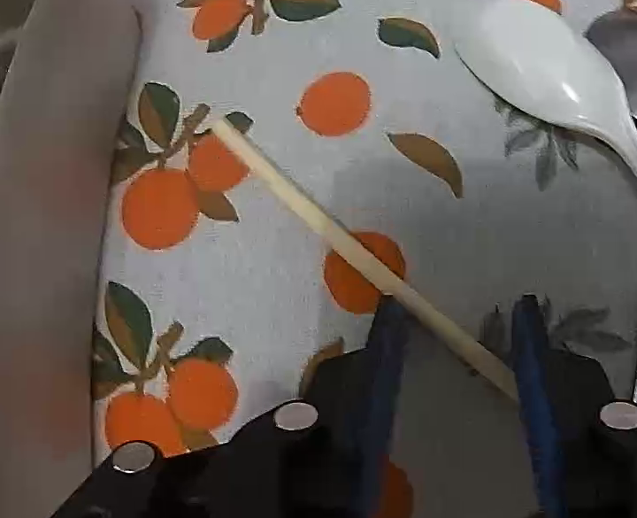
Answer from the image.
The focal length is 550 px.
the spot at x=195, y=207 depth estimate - 15.4 cm
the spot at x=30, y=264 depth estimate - 12.8 cm
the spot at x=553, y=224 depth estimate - 12.8 cm
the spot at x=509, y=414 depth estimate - 12.1 cm
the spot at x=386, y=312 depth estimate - 11.8 cm
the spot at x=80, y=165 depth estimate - 14.8 cm
